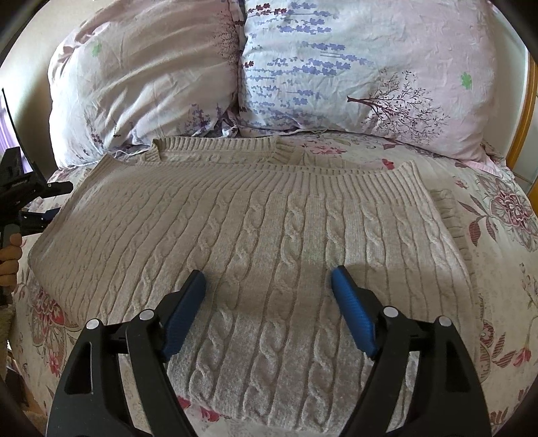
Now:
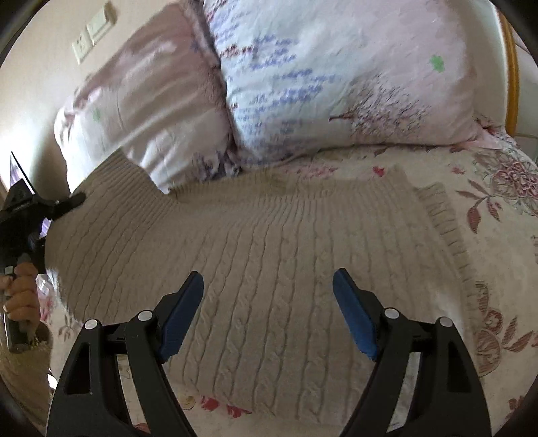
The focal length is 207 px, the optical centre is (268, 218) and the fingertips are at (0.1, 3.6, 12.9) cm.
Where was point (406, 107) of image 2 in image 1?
[426, 110]
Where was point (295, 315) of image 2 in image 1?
[300, 304]
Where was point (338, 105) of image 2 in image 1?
[361, 88]
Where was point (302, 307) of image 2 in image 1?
[308, 296]
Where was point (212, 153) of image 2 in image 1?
[212, 108]
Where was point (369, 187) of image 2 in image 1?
[382, 175]
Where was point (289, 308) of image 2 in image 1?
[293, 294]
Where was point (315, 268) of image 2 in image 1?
[325, 252]
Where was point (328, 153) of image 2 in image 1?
[336, 135]
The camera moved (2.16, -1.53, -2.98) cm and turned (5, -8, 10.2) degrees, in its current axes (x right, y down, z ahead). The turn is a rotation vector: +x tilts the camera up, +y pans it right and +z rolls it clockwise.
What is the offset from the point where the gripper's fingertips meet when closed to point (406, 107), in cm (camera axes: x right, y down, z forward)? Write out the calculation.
Same point in image 1: (426, 110)
Lens distortion: too large to triangulate
Estimated depth ≈ 18.9 cm
Right of the camera ≈ 17.3 cm
Down from the camera ≈ -13.9 cm
Offset = (right, down, depth) - fingertips = (17.3, -13.9, 18.9) - (0.1, 3.6, 12.9) = (17.2, -17.5, 6.0) cm
Would the fingertips close on that exact spot? no
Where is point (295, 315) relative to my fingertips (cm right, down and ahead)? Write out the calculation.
Same point in image 1: (300, 304)
Lens distortion: small
Corrected for the turn = (300, 304) rotated by (-5, 8, -10.2) degrees = (350, 319)
Disparity in x = 350 - 295 = 55 px
Pixels from centre = 350 - 268 = 82 px
Depth = (focal length · move right - pixels from centre · move ahead) / disparity = (207 · 2.16 - 82 · (-2.98)) / 55 = (447.12 - (-244.36)) / 55 = 691.48 / 55 = 12.6 cm
Right of the camera ≈ 1.8 cm
Down from the camera ≈ 6.4 cm
Offset = (right, down, depth) - fingertips = (1.8, 6.4, 12.6) - (0.1, 3.6, 12.9) = (1.7, 2.8, -0.3) cm
Would the fingertips close on that exact spot? no
